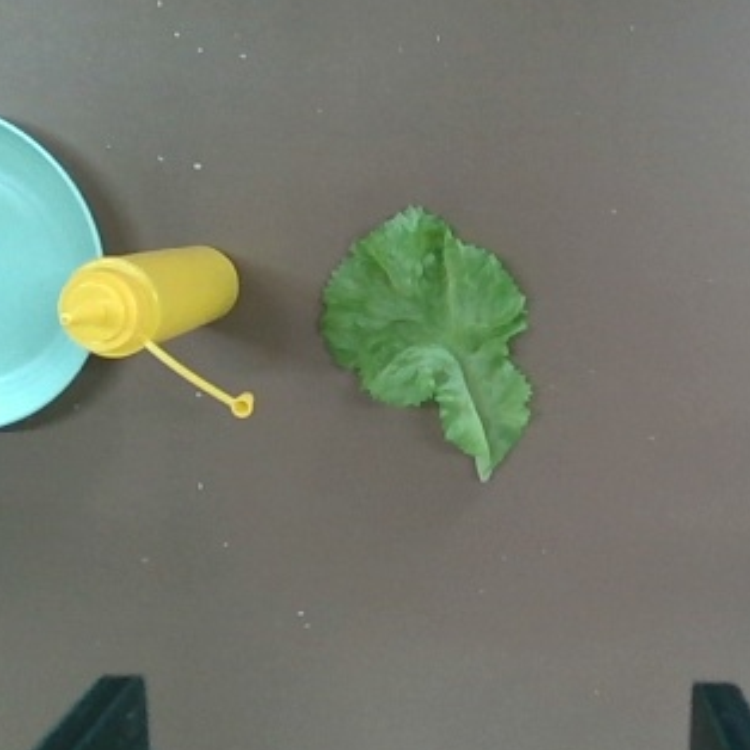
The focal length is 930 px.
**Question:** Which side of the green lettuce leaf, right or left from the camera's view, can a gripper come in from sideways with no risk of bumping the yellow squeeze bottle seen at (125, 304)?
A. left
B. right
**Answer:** B.

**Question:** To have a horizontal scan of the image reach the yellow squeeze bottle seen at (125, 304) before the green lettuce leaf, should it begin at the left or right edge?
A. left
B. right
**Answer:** A.

